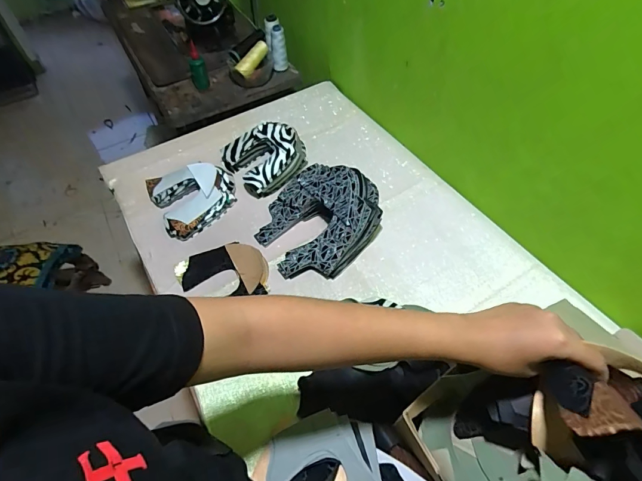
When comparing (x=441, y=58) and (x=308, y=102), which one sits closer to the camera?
(x=441, y=58)

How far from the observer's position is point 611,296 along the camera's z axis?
1.947 feet

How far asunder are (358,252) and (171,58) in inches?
32.67

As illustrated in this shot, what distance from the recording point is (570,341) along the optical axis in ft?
1.074

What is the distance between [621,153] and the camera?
1.624 ft

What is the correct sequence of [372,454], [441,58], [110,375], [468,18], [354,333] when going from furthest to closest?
[441,58]
[468,18]
[372,454]
[354,333]
[110,375]

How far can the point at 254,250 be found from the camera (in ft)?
2.243

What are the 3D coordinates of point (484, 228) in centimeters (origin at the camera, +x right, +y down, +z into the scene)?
(29.8, -2.3, 71.1)

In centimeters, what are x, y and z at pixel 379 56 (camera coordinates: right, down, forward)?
(13.1, -42.0, 86.6)

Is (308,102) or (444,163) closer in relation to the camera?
(444,163)

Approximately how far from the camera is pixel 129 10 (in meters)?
1.185

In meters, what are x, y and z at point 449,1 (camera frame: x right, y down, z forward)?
(0.197, -0.368, 0.592)

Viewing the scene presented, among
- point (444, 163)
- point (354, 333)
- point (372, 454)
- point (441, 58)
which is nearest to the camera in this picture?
point (354, 333)

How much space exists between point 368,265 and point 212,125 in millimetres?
537

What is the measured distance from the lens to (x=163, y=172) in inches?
30.78

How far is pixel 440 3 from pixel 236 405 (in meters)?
0.688

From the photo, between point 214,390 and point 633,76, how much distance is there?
660 mm

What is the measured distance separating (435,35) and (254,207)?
1.471ft

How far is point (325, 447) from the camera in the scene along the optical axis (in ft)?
1.528

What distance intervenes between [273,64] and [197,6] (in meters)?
0.236

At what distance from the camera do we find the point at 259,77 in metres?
0.970

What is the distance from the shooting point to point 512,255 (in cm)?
67.6

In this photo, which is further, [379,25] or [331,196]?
[379,25]
